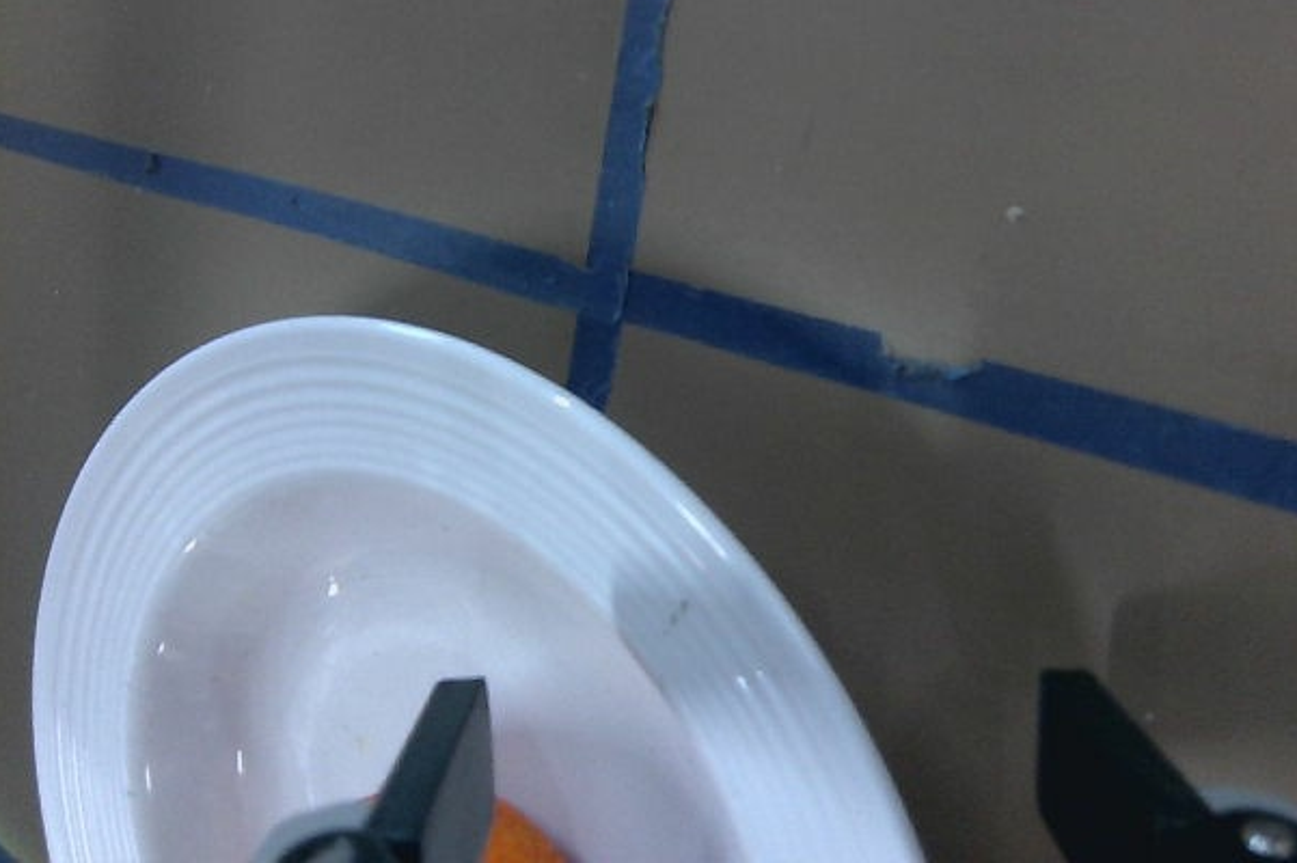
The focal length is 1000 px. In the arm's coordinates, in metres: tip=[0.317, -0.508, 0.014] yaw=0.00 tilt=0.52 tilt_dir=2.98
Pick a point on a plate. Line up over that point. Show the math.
Plate: at (342, 512)
Spot straight below the gripper: (758, 706)
Gap right in the image ≈ -0.088 m
Gap up in the image ≈ 0.025 m
Image right, in the arm's axes = (cos(yaw), sin(yaw)) = (cos(0.00), sin(0.00)) = (1.000, 0.000)
Image up, in the arm's axes = (-sin(yaw), cos(yaw)) = (0.000, 1.000)
Move = gap right · image right + gap up · image up = -0.088 · (1.000, 0.000) + 0.025 · (0.000, 1.000) = (-0.088, 0.025) m
New position = tip + move = (0.317, -0.508) + (-0.088, 0.025) = (0.229, -0.483) m
Length of the move = √((-0.088)² + 0.025²) = 0.091 m
Already lined up (within 0.02 m)? 0.091 ≥ 0.02, so no
